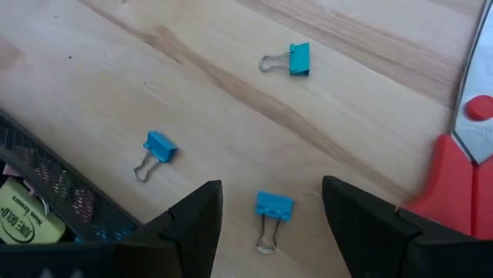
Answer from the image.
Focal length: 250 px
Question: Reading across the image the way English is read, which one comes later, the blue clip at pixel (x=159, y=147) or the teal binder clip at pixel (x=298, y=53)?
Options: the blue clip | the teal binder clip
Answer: the teal binder clip

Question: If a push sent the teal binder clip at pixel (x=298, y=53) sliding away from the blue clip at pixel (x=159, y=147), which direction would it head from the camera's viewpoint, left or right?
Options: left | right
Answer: right

